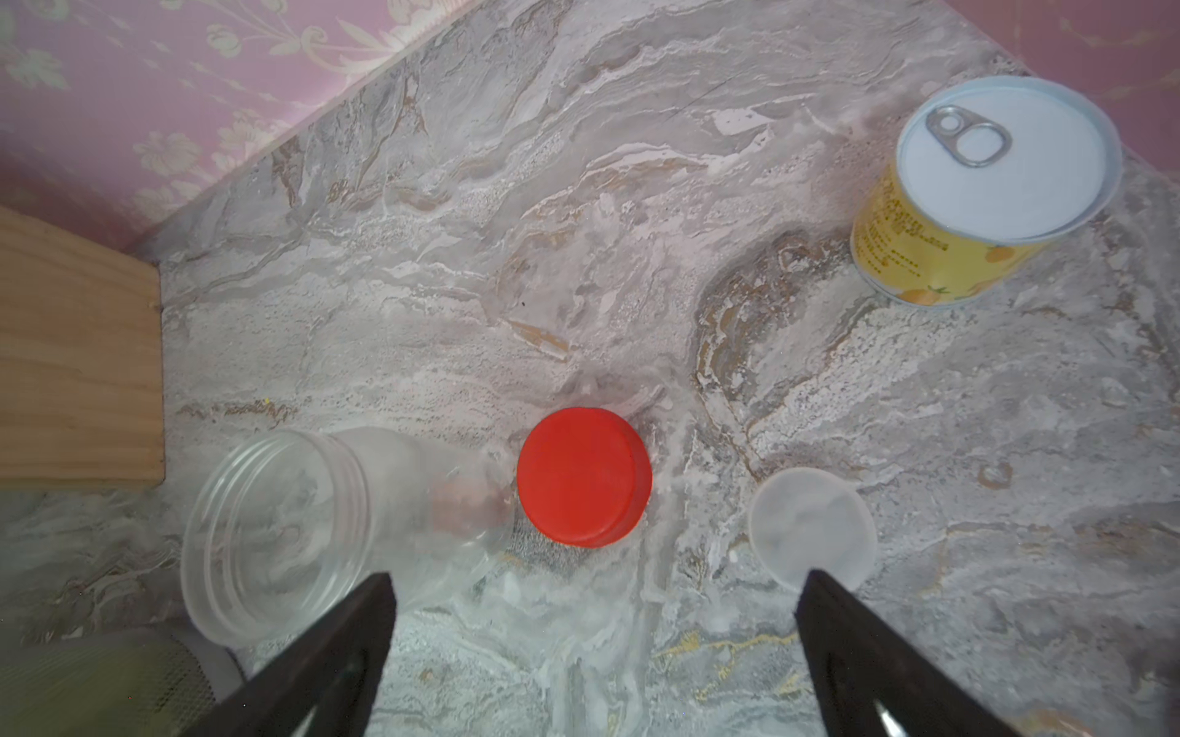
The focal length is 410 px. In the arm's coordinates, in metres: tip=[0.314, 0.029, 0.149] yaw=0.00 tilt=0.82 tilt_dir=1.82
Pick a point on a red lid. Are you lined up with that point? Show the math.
Red lid: at (584, 475)
Going straight down, the gripper lands at: (659, 549)
Gap right in the image: about -0.033 m
Gap up in the image: about 0.034 m
Image right, in the arm's axes = (cos(yaw), sin(yaw)) = (cos(0.00), sin(0.00)) = (1.000, 0.000)
Image up, in the arm's axes = (-sin(yaw), cos(yaw)) = (0.000, 1.000)
Move = gap right * image right + gap up * image up = -0.033 * (1.000, 0.000) + 0.034 * (0.000, 1.000) = (-0.033, 0.034) m
Goal = tip + move = (0.314, 0.029) + (-0.033, 0.034) = (0.281, 0.063) m
Length of the move = sqrt((-0.033)^2 + 0.034^2) = 0.047 m
Lined up (within 0.02 m)? 0.047 >= 0.02, so no
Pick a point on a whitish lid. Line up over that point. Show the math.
Whitish lid: at (810, 526)
Going straight down, the gripper lands at: (659, 549)
Gap right in the image: about 0.075 m
Gap up in the image: about 0.012 m
Image right, in the arm's axes = (cos(yaw), sin(yaw)) = (cos(0.00), sin(0.00)) = (1.000, 0.000)
Image up, in the arm's axes = (-sin(yaw), cos(yaw)) = (0.000, 1.000)
Move = gap right * image right + gap up * image up = 0.075 * (1.000, 0.000) + 0.012 * (0.000, 1.000) = (0.075, 0.012) m
Goal = tip + move = (0.314, 0.029) + (0.075, 0.012) = (0.389, 0.041) m
Length of the move = sqrt(0.075^2 + 0.012^2) = 0.076 m
Lined up to begin with (within 0.02 m)? 0.076 >= 0.02, so no
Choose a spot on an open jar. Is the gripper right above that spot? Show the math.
Open jar: at (287, 530)
Going straight down, the gripper lands at: (659, 549)
Gap right in the image: about -0.114 m
Gap up in the image: about 0.010 m
Image right, in the arm's axes = (cos(yaw), sin(yaw)) = (cos(0.00), sin(0.00)) = (1.000, 0.000)
Image up, in the arm's axes = (-sin(yaw), cos(yaw)) = (0.000, 1.000)
Move = gap right * image right + gap up * image up = -0.114 * (1.000, 0.000) + 0.010 * (0.000, 1.000) = (-0.114, 0.010) m
Goal = tip + move = (0.314, 0.029) + (-0.114, 0.010) = (0.200, 0.039) m
Length of the move = sqrt((-0.114)^2 + 0.010^2) = 0.114 m
Lined up (within 0.02 m)? 0.114 >= 0.02, so no
